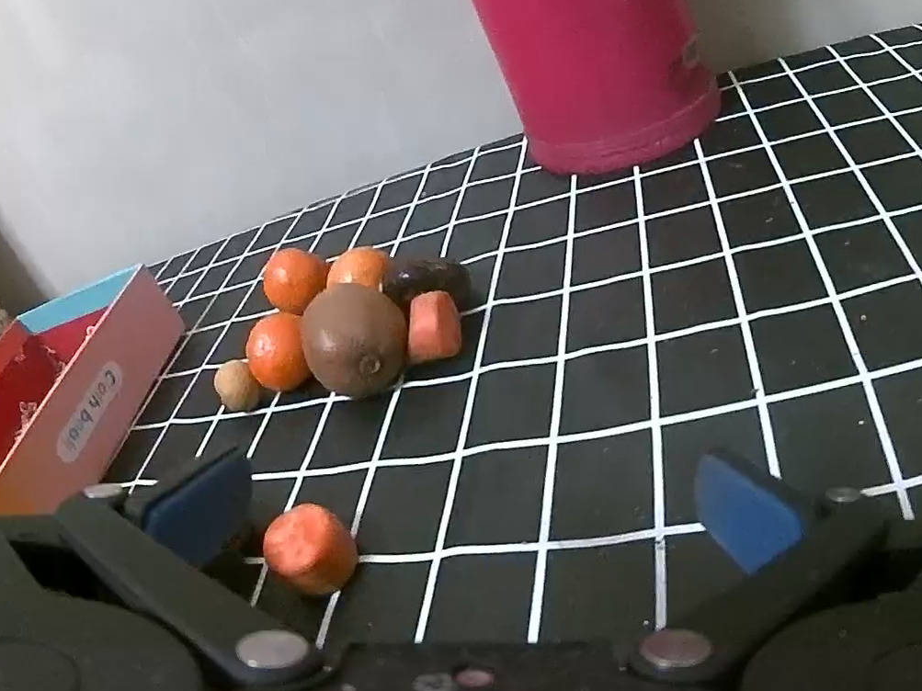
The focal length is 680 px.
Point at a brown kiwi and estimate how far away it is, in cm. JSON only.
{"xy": [356, 333], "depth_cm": 29.9}
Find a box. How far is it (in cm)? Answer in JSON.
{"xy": [34, 428], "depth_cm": 31.0}
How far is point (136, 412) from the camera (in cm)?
39.4
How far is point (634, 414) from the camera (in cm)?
24.8
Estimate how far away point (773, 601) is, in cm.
6.2
